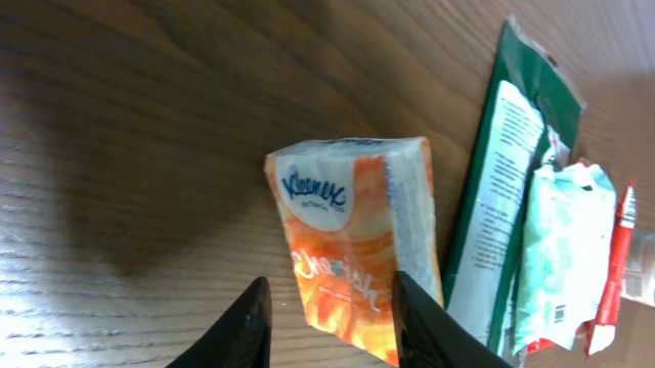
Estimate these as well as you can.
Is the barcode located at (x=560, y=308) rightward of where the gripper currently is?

Yes.

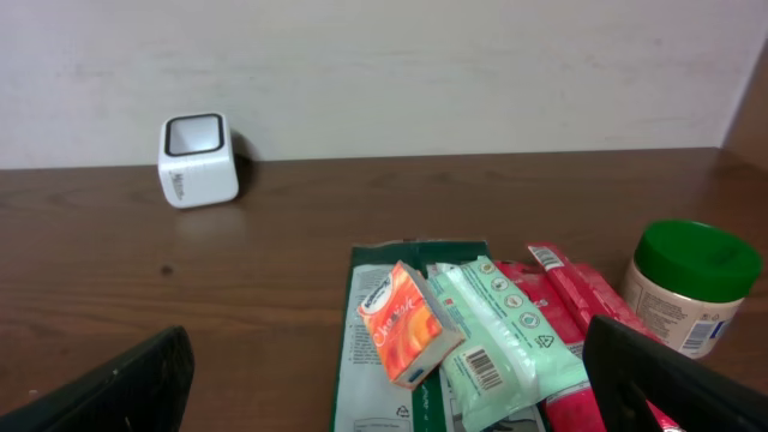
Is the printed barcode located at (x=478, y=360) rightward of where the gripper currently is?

Yes.

